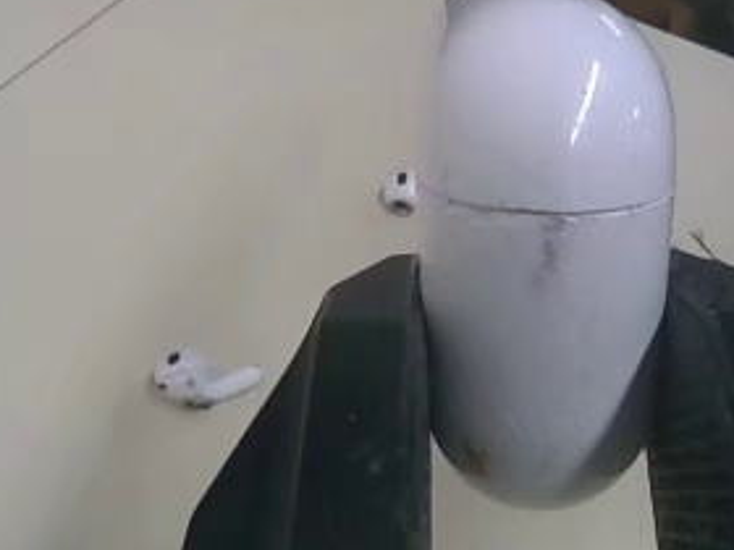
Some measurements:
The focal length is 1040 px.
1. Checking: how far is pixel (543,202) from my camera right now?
Approximately 0.075 m.
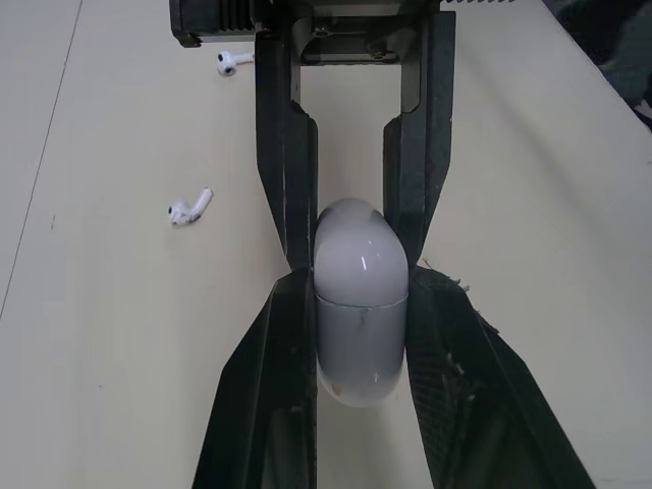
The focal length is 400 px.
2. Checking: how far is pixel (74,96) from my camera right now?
Approximately 0.331 m.
